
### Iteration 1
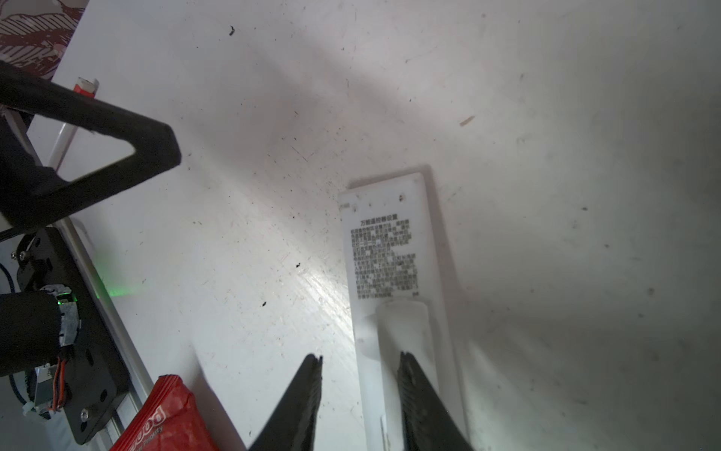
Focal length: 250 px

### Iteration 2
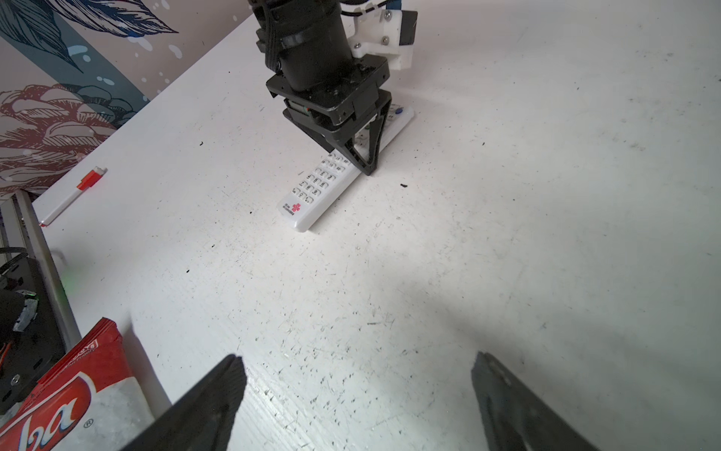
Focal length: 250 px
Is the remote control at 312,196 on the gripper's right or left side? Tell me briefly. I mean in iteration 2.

Going by the photo, left.

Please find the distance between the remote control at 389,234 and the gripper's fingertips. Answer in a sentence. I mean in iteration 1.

The fingertips are 2.3 inches from the remote control at 389,234.

